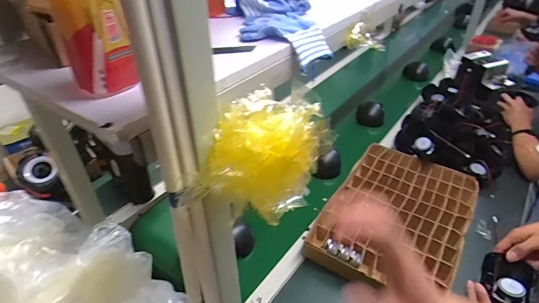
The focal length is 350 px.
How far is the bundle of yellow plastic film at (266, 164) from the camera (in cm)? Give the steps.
Endpoints: (296, 85), (235, 216)
Real span ≈ 15.7 cm
Span in the image = sqrt((296 - 235)^2 + (216 - 85)^2) = 145 px
Depth = focal length * real span / span in the image = 350 * 15.7 / 145 = 37.9 cm
